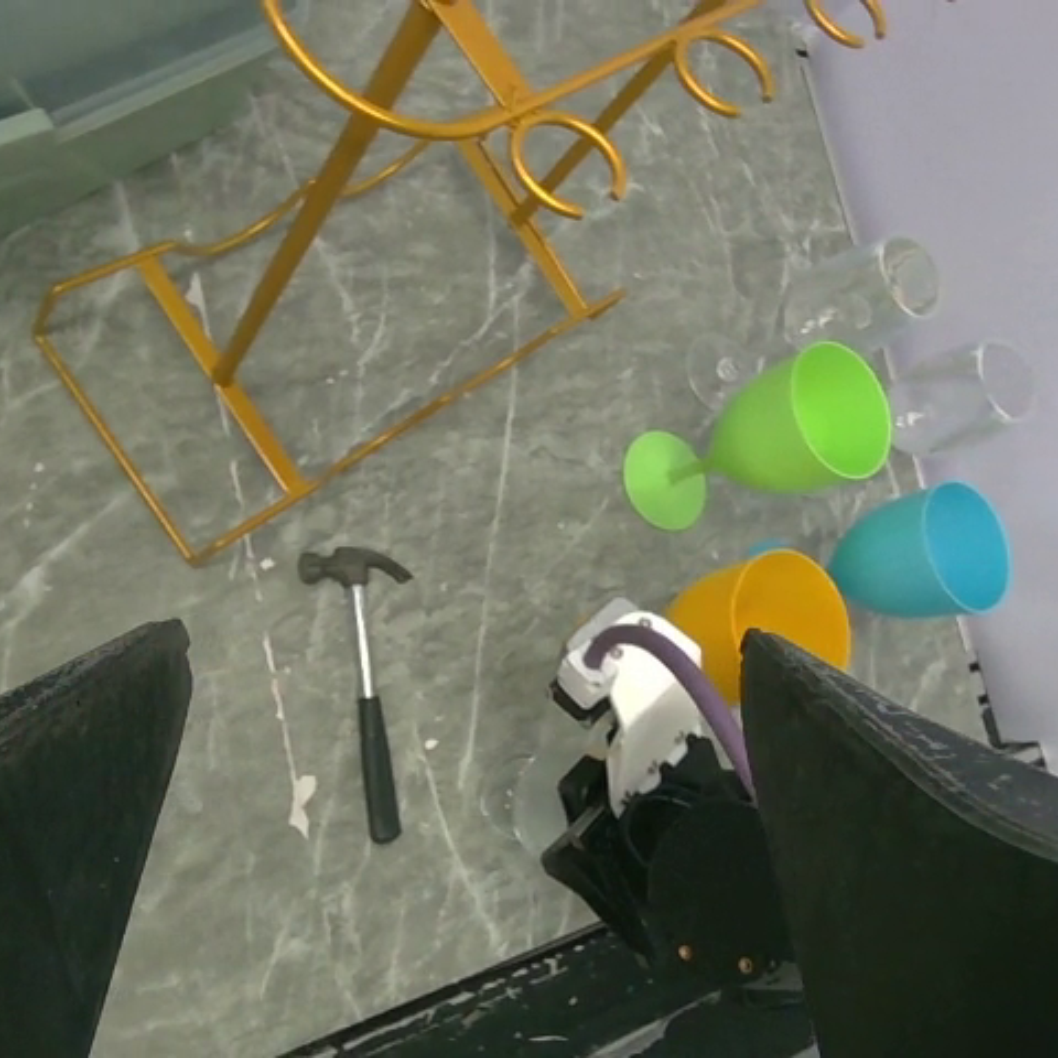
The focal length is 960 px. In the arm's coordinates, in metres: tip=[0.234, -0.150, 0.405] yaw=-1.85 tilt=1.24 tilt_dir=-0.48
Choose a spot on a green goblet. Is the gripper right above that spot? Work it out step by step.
Green goblet: pixel (792, 435)
Going straight down, the gripper lands at: (94, 768)
Gap right in the image: about 0.323 m
Gap up in the image: about 0.189 m
Image right, in the arm's axes = (cos(yaw), sin(yaw)) = (cos(-1.85), sin(-1.85)) = (-0.276, -0.961)
Image up, in the arm's axes = (-sin(yaw), cos(yaw)) = (0.961, -0.276)
Move = gap right * image right + gap up * image up = 0.323 * (-0.276, -0.961) + 0.189 * (0.961, -0.276) = (0.092, -0.363) m
Target = tip + move = (0.234, -0.150) + (0.092, -0.363) = (0.326, -0.513) m
Distance to move = sqrt(0.092^2 + (-0.363)^2) = 0.374 m
Lined up (within 0.02 m)? 0.374 >= 0.02, so no
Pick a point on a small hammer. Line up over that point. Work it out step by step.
Small hammer: pixel (342, 567)
Going straight down, the gripper lands at: (94, 768)
Gap right in the image: about 0.117 m
Gap up in the image: about 0.118 m
Image right, in the arm's axes = (cos(yaw), sin(yaw)) = (cos(-1.85), sin(-1.85)) = (-0.276, -0.961)
Image up, in the arm's axes = (-sin(yaw), cos(yaw)) = (0.961, -0.276)
Move = gap right * image right + gap up * image up = 0.117 * (-0.276, -0.961) + 0.118 * (0.961, -0.276) = (0.081, -0.145) m
Target = tip + move = (0.234, -0.150) + (0.081, -0.145) = (0.315, -0.295) m
Distance to move = sqrt(0.081^2 + (-0.145)^2) = 0.166 m
Already lined up (within 0.02 m)? 0.166 >= 0.02, so no
